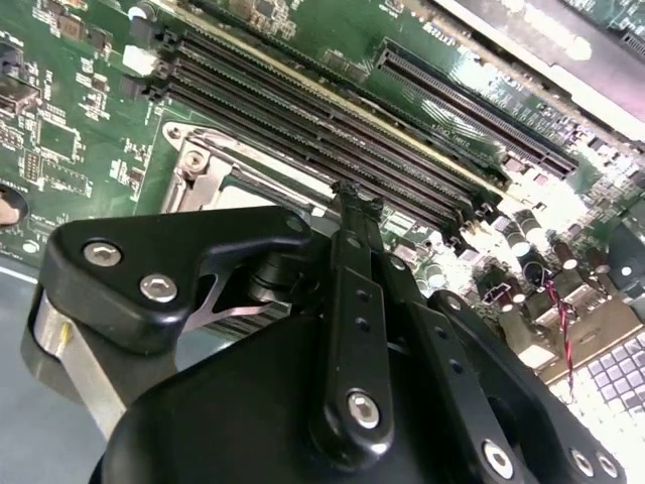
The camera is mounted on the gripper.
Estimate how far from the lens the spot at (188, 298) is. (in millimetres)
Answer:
74 millimetres.
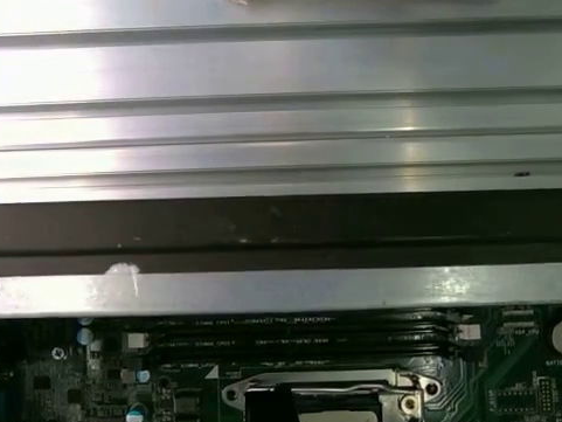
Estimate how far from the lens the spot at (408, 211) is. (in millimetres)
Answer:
75 millimetres.
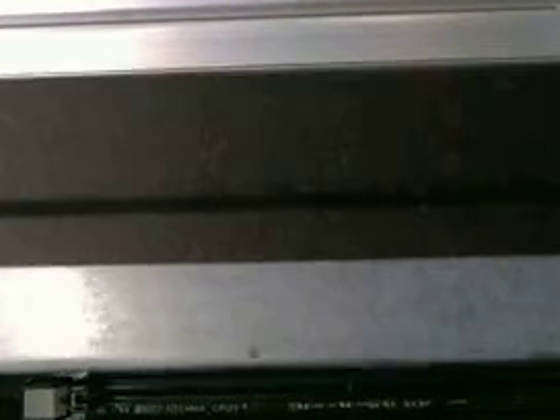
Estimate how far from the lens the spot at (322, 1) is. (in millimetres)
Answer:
232 millimetres.
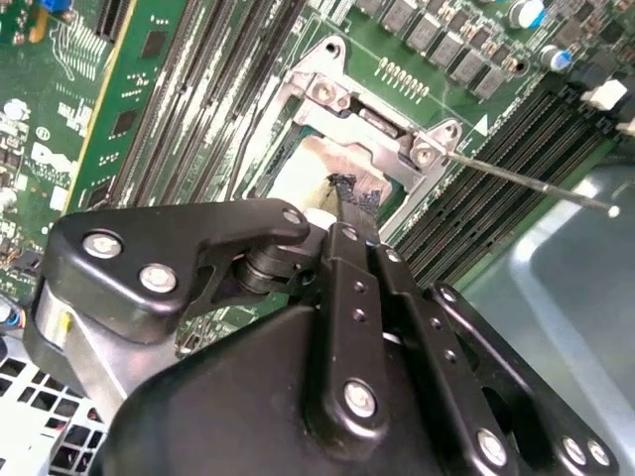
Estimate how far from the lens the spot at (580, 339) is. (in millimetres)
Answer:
141 millimetres.
